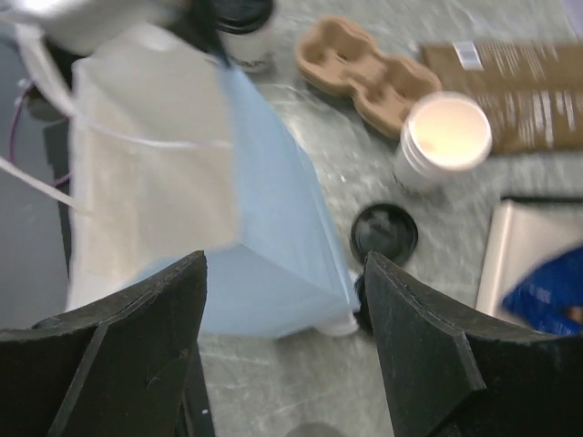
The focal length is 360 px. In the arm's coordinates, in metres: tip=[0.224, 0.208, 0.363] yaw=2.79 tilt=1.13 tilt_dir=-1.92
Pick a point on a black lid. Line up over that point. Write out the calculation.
Black lid: at (383, 229)
Where the gripper would land: (295, 295)
Offset right in the picture ≈ 0.123 m
Offset up in the picture ≈ 0.092 m
Picture right, in the arm's axes = (cos(yaw), sin(yaw)) = (cos(2.79), sin(2.79)) = (-0.939, 0.344)
Picture up, in the arm's axes = (-sin(yaw), cos(yaw)) = (-0.344, -0.939)
Move = offset right · picture right + offset up · picture up = 0.123 · (-0.939, 0.344) + 0.092 · (-0.344, -0.939) = (-0.147, -0.044) m
Target = tip + move = (0.224, 0.208) + (-0.147, -0.044) = (0.077, 0.164) m
Distance to move = √((-0.147)² + (-0.044)²) = 0.153 m
Lined up already (within 0.02 m)? 0.153 ≥ 0.02, so no
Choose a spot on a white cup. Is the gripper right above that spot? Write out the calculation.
White cup: at (446, 134)
Where the gripper would land: (295, 295)
Offset right in the picture ≈ 0.167 m
Offset up in the picture ≈ 0.171 m
Picture right, in the arm's axes = (cos(yaw), sin(yaw)) = (cos(2.79), sin(2.79)) = (-0.939, 0.344)
Picture up, in the arm's axes = (-sin(yaw), cos(yaw)) = (-0.344, -0.939)
Move = offset right · picture right + offset up · picture up = 0.167 · (-0.939, 0.344) + 0.171 · (-0.344, -0.939) = (-0.216, -0.103) m
Target = tip + move = (0.224, 0.208) + (-0.216, -0.103) = (0.008, 0.105) m
Distance to move = √((-0.216)² + (-0.103)²) = 0.239 m
Lined up (within 0.02 m)? 0.239 ≥ 0.02, so no
